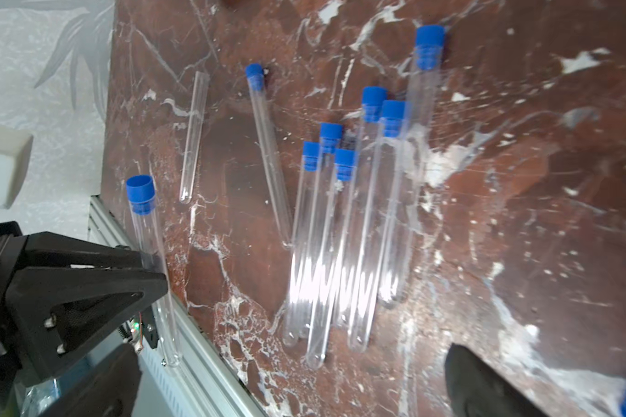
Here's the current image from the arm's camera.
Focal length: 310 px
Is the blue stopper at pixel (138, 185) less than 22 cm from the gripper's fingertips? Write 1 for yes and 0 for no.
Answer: 1
